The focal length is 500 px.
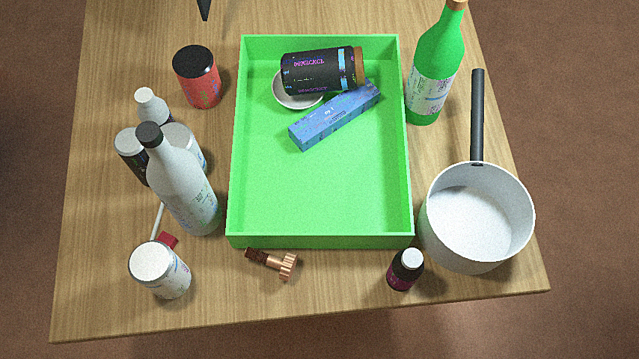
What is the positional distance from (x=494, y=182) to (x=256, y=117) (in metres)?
0.452

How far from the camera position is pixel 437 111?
92.4 cm

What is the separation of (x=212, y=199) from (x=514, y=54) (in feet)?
4.894

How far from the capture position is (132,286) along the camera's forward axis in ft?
2.744

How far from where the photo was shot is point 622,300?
1511 millimetres

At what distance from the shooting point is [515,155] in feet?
5.606

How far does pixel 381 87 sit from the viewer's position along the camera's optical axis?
0.994 meters

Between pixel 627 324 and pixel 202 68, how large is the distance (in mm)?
1409

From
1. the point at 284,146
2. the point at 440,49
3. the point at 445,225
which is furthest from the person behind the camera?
the point at 284,146

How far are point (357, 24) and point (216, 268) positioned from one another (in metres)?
0.582

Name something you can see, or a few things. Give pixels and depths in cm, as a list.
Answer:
- pot (475,206): 89.0 cm
- bottle (405,269): 74.1 cm
- can (198,76): 88.0 cm
- box (333,115): 92.6 cm

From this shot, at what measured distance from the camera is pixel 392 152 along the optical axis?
0.935m

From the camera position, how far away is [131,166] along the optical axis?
827mm

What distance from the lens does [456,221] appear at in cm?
87.9

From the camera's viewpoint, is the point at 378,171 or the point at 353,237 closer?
the point at 353,237

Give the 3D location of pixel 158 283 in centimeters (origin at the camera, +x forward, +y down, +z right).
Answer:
(72.5, 15.0, -23.3)

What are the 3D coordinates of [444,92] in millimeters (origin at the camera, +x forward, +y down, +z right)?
(868, -151, 217)

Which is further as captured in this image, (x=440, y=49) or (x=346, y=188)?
(x=346, y=188)
